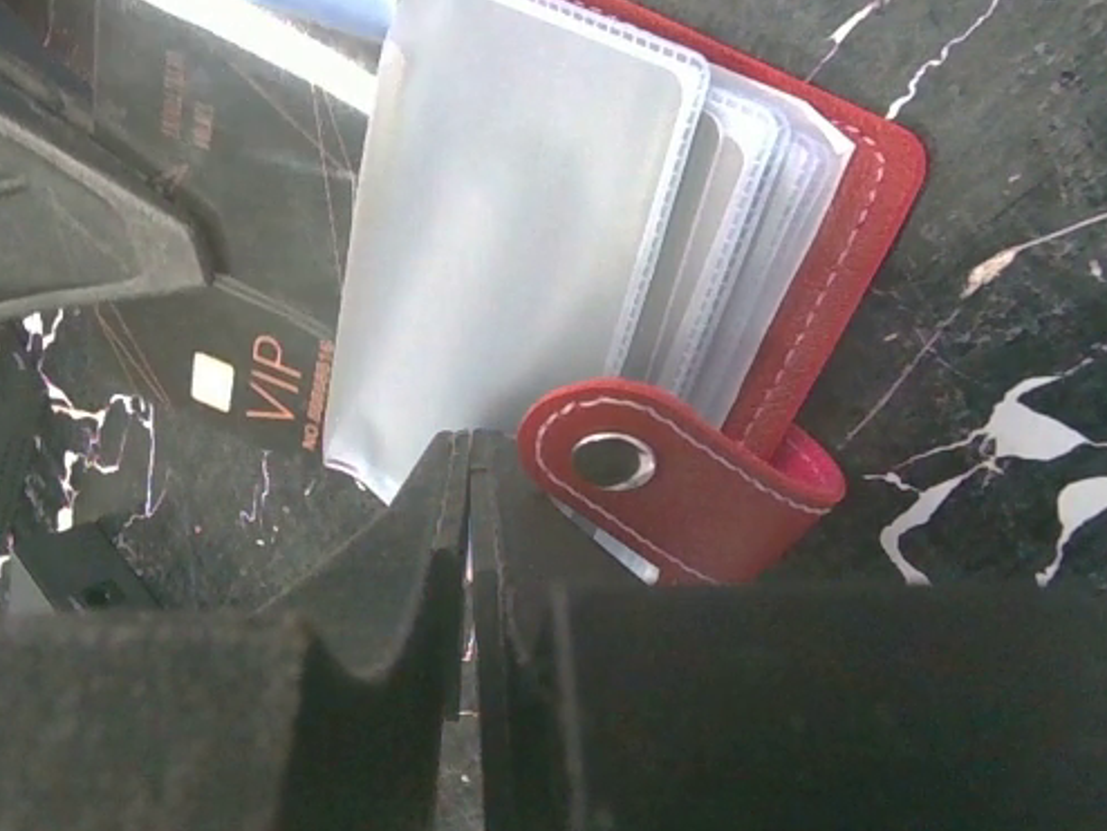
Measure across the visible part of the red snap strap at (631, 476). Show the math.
Physical size ~ 3.8 cm
Edge pixels: (519, 445), (812, 528)
Apparent size = sqrt((812 - 519)**2 + (528 - 445)**2) = 305 px
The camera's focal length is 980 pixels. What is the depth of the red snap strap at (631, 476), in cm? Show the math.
Distance from the camera = focal length * physical size / apparent size = 980 * 3.8 / 305 = 12.2 cm
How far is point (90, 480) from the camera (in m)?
0.294
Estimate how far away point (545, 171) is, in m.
0.129
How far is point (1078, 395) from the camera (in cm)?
10.8
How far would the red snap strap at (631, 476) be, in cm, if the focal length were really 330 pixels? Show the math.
Distance from the camera = focal length * physical size / apparent size = 330 * 3.8 / 305 = 4.1 cm
